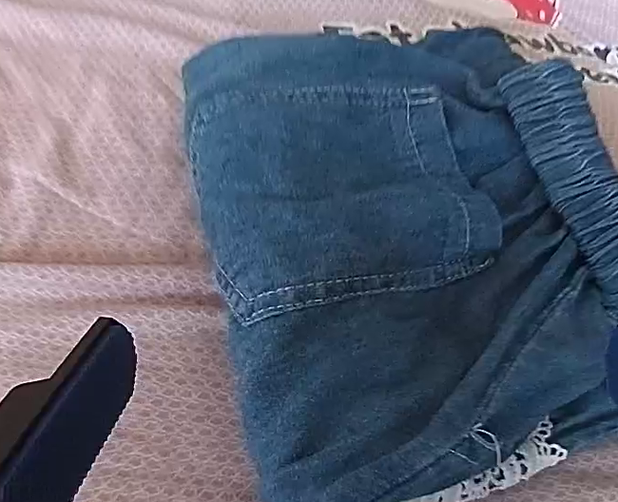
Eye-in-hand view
the spot at pixel x=102, y=300 camera distance = 208 millimeters.
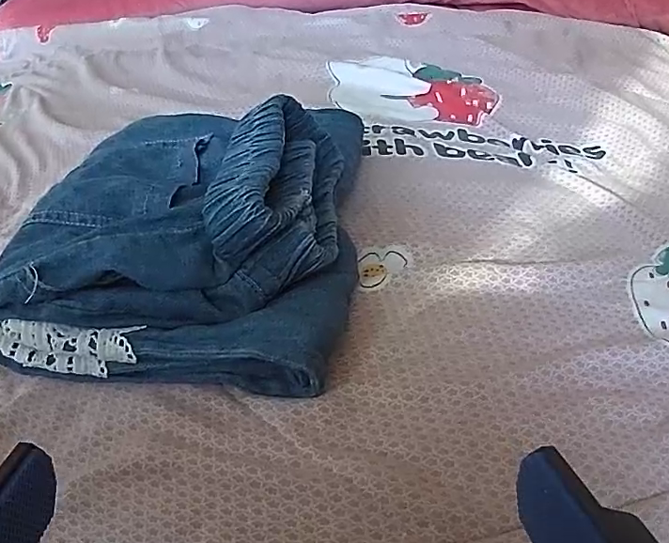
the spot at pixel x=536, y=217 camera distance = 305 millimeters.
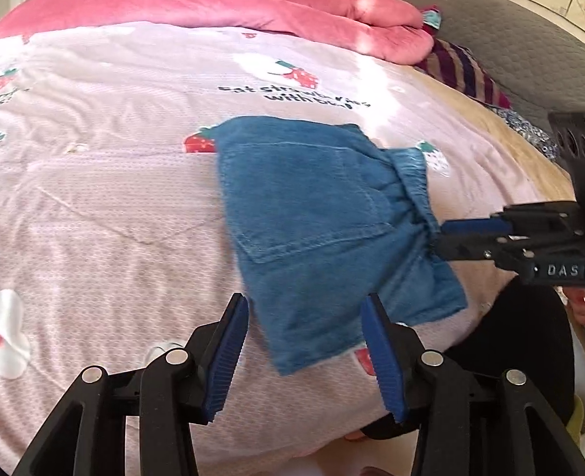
the spot at pixel x=336, y=42 camera distance = 721 millimeters.
